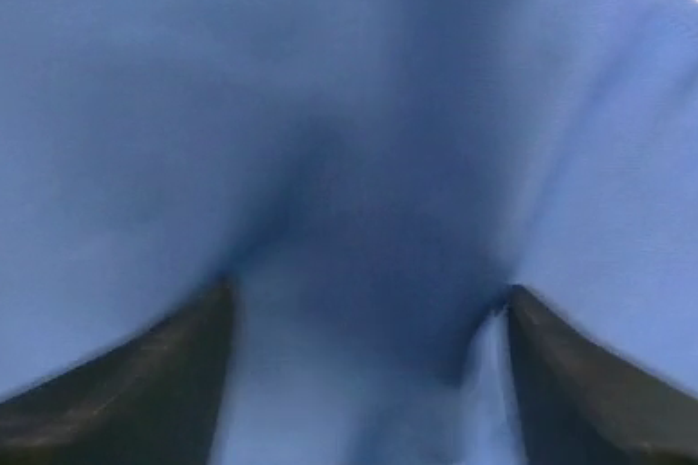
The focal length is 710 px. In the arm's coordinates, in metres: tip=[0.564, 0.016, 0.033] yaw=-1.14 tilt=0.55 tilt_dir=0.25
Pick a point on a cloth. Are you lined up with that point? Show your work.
Cloth: at (168, 29)
Where the gripper would land: (368, 293)
Error right in the picture ≈ -0.036 m
Error up in the picture ≈ 0.056 m
Picture right, in the arm's axes = (cos(yaw), sin(yaw)) = (cos(-1.14), sin(-1.14)) = (0.418, -0.909)
Picture up, in the arm's axes = (-sin(yaw), cos(yaw)) = (0.909, 0.418)
Move = error right * picture right + error up * picture up = -0.036 * (0.418, -0.909) + 0.056 * (0.909, 0.418) = (0.036, 0.056) m
New position = tip + move = (0.564, 0.016) + (0.036, 0.056) = (0.600, 0.072) m
Length of the move = sqrt(0.036^2 + 0.056^2) = 0.067 m
Lined up (within 0.02 m)? 0.067 >= 0.02, so no
